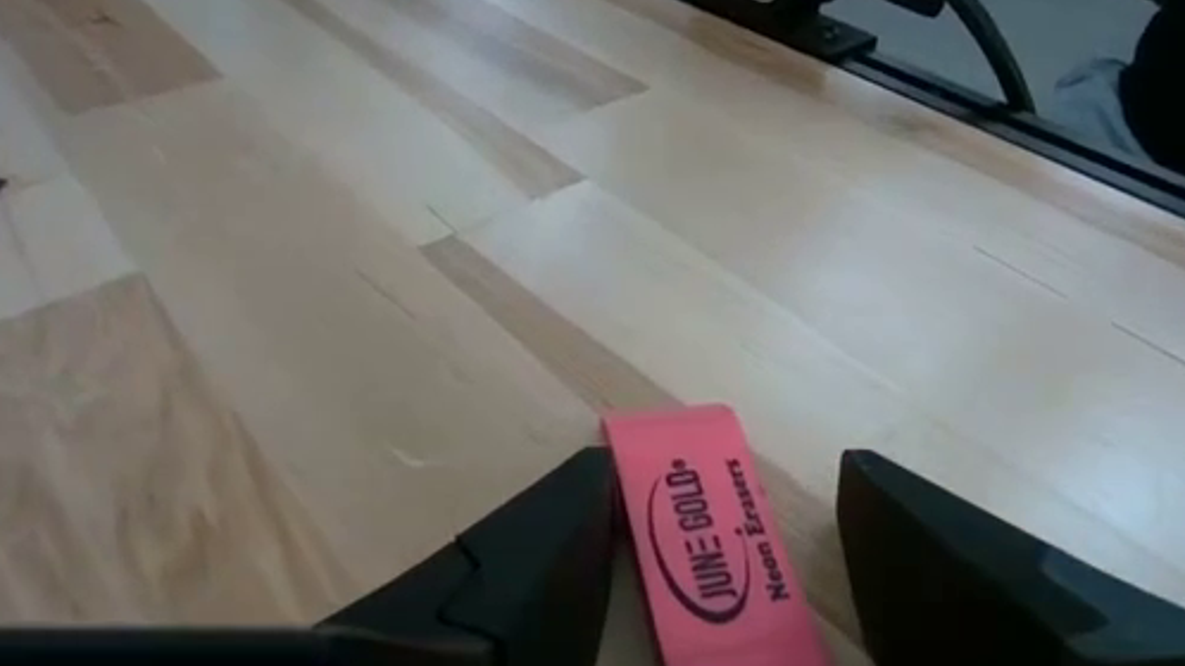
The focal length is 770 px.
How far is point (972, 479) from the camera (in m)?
0.121
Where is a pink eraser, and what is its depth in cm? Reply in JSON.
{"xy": [736, 631], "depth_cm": 9.3}
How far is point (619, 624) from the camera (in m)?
0.101
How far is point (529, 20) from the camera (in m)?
0.238
